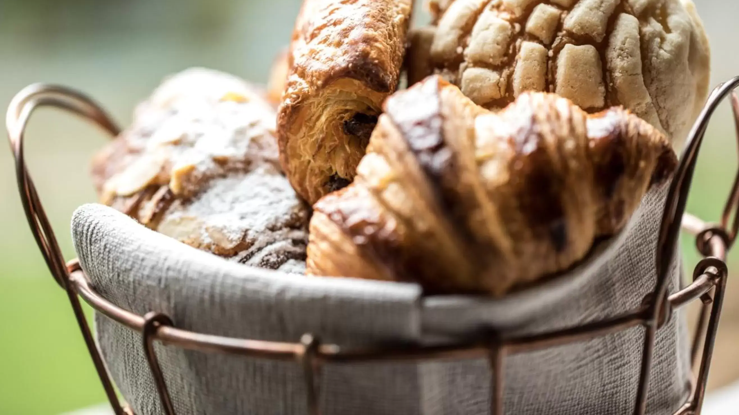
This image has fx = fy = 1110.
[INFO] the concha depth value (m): 0.415
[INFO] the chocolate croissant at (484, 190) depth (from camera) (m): 0.344
